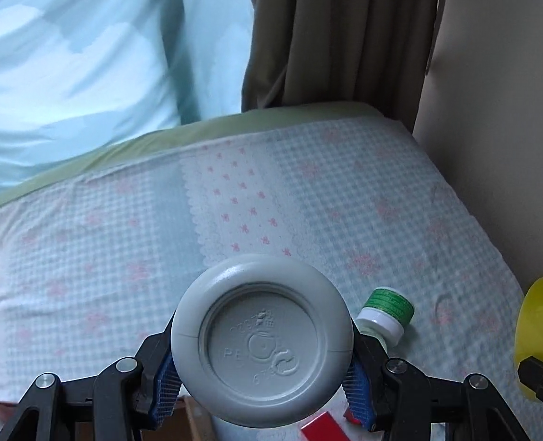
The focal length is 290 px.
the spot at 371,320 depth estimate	13.3 inches
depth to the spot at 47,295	15.5 inches
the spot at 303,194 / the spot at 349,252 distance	5.4 inches
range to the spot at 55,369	12.7 inches
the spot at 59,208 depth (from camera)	19.6 inches
